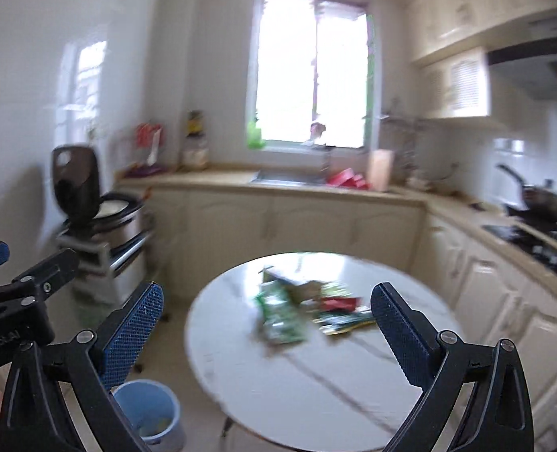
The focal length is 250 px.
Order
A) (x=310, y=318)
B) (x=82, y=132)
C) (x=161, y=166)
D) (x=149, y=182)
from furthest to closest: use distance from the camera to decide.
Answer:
1. (x=161, y=166)
2. (x=149, y=182)
3. (x=82, y=132)
4. (x=310, y=318)

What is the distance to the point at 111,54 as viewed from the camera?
858 millimetres

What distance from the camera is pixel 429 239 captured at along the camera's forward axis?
117.9 cm

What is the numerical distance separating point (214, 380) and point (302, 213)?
0.992m

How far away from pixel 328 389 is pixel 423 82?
2.125 metres

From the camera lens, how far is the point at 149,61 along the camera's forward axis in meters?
1.258

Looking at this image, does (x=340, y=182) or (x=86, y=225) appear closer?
(x=86, y=225)

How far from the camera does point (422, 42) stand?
1209 mm

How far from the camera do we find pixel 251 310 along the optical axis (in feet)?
1.532

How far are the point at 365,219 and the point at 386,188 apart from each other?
0.940ft

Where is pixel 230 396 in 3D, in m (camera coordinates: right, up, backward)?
(-0.062, -0.237, -0.278)

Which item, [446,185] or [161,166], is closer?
[161,166]

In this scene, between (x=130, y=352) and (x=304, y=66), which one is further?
(x=304, y=66)

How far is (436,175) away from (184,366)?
221.6 centimetres

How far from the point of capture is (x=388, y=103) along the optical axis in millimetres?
1577

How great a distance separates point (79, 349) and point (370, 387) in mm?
377

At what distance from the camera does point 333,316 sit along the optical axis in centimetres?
45.0

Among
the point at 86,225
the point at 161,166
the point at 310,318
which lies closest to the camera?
the point at 310,318

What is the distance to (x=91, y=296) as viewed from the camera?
80.2cm

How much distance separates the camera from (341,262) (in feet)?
2.260

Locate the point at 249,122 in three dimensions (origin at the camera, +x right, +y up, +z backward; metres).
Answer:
(-0.197, 0.717, -1.609)

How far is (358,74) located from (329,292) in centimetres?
178.8

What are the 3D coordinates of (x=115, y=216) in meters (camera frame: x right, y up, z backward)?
(-0.607, 0.029, -0.781)
